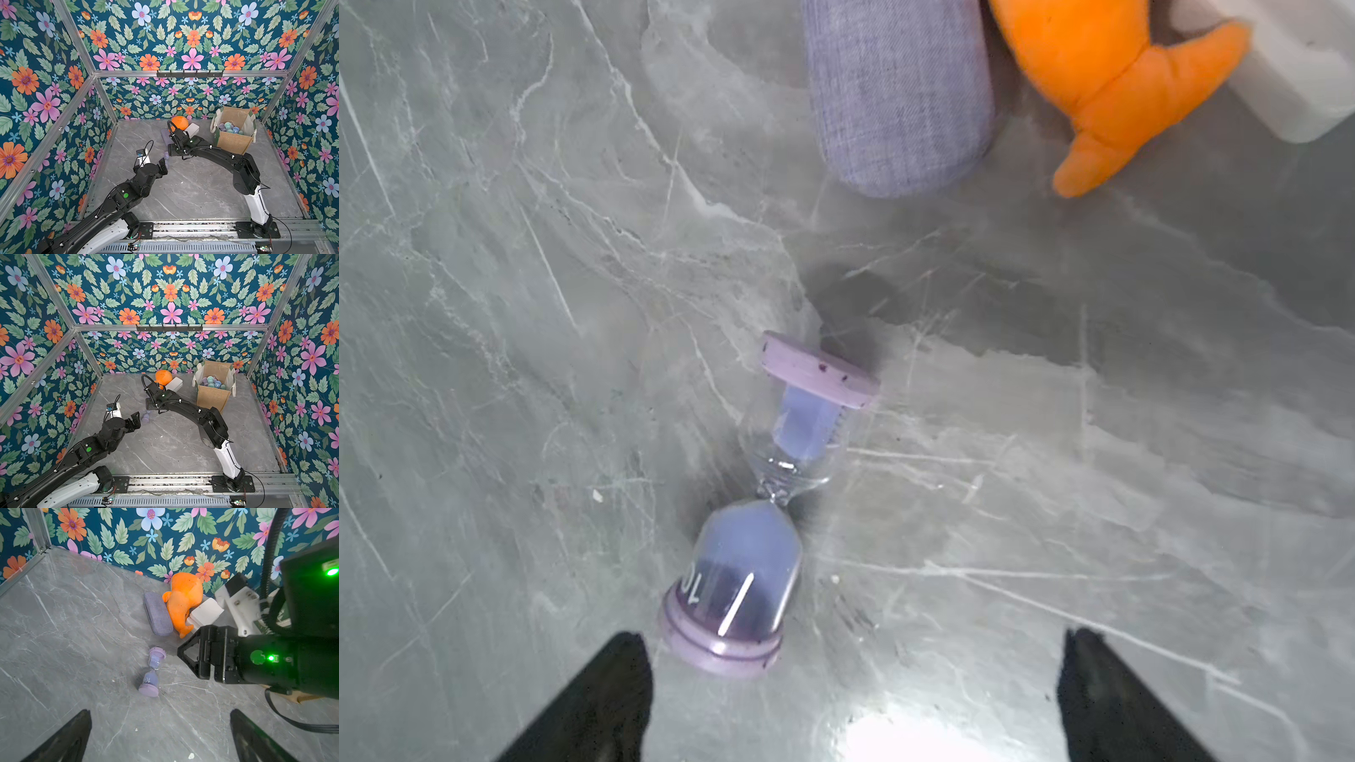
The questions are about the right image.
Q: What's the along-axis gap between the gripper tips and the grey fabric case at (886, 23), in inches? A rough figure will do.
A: 6 inches.
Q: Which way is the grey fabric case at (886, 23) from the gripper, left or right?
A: Right.
